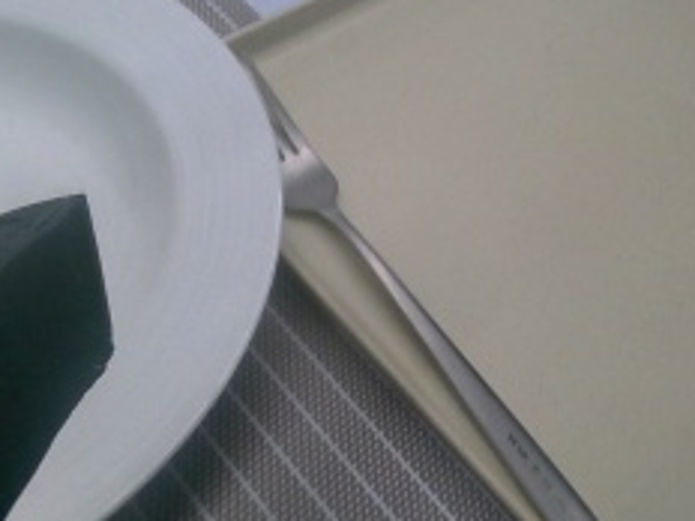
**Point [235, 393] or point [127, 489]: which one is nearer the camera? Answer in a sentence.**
Pretty sure it's point [127, 489].

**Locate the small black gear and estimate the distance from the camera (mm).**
I don't see a small black gear.

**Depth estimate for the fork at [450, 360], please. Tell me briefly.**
196 millimetres, roughly.

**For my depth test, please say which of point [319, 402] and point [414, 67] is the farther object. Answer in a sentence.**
Point [414, 67] is further.

